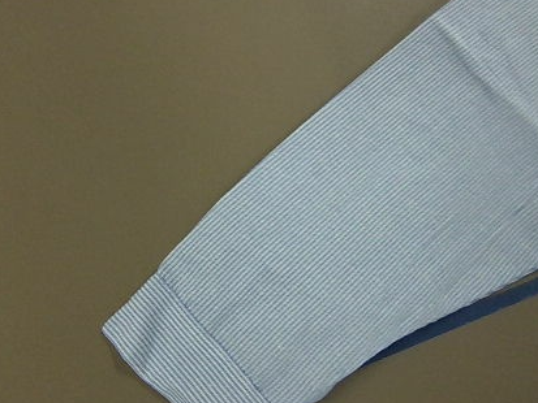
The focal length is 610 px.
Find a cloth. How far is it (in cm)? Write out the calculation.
Location: (530, 118)
Opposite edges: (374, 65), (517, 277)
Apparent size = √((517 - 374)² + (277 - 65)²) = 256 px
Real size ≈ 16.2 cm
Distance = focal length · real size / apparent size = 610 · 16.2 / 256 = 38.6 cm
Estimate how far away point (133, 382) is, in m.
0.341
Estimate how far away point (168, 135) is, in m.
0.363
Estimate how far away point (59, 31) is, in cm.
36.2
